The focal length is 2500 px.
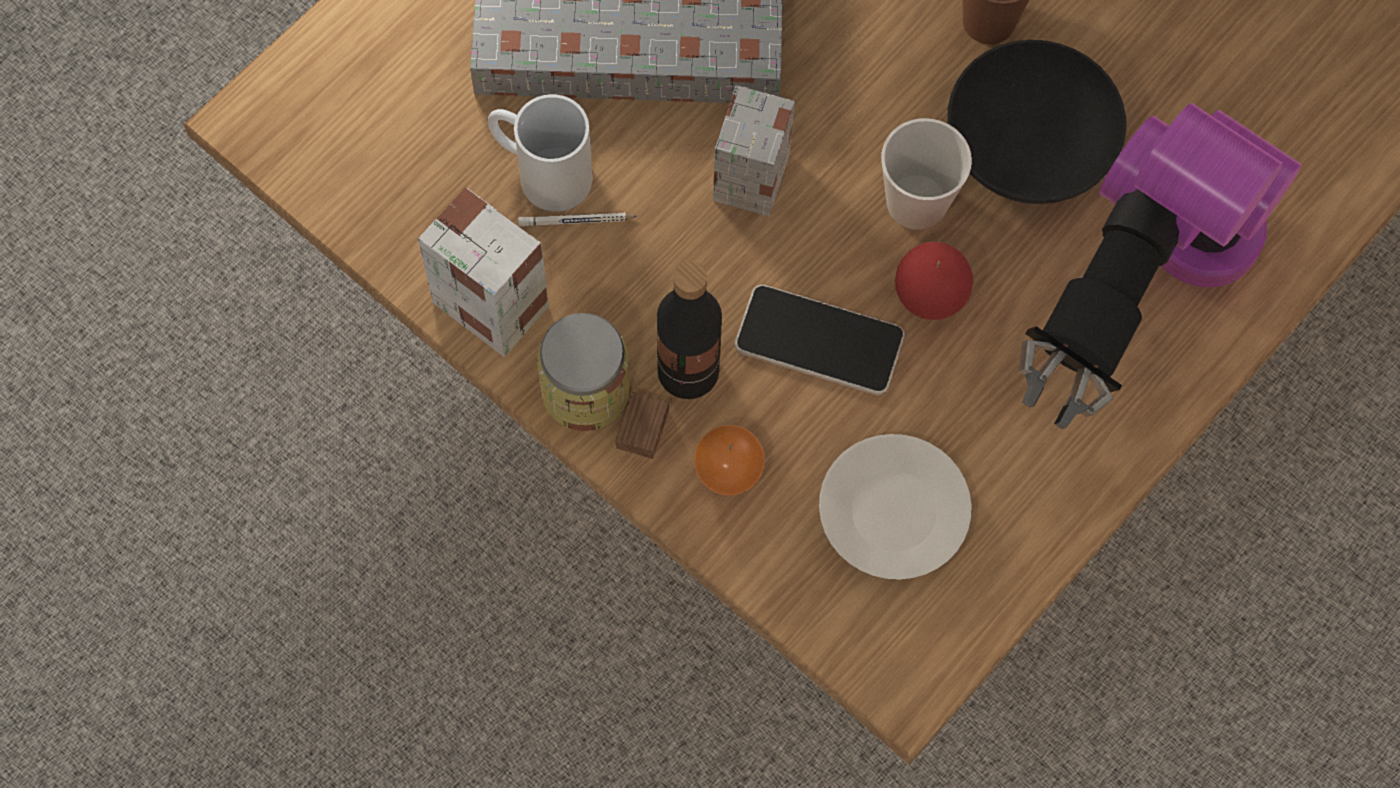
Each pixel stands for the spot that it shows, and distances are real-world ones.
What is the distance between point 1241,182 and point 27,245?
1669 millimetres

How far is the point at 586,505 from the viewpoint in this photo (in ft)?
9.95

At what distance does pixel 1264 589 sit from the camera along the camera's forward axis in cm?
300.5

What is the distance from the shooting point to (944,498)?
2.37 metres

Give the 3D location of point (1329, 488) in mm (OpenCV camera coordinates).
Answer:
(767, 115, 3051)

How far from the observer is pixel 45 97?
3216mm

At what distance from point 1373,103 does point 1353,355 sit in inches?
25.23

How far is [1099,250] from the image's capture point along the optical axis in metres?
2.25

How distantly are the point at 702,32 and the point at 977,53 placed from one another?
0.29 metres

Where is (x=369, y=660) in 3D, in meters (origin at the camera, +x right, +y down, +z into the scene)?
(-0.391, 0.315, 2.962)

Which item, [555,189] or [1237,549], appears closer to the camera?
[555,189]

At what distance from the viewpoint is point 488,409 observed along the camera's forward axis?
3.07m

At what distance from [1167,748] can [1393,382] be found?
55.5 centimetres

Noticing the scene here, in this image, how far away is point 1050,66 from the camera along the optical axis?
251.5 centimetres

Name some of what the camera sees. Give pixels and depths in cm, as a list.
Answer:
- mug (549, 139): 248.4 cm
- jar (584, 372): 231.0 cm

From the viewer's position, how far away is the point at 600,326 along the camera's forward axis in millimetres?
2326

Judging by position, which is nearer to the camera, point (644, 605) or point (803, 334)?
point (803, 334)

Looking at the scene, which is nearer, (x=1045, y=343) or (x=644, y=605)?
(x=1045, y=343)
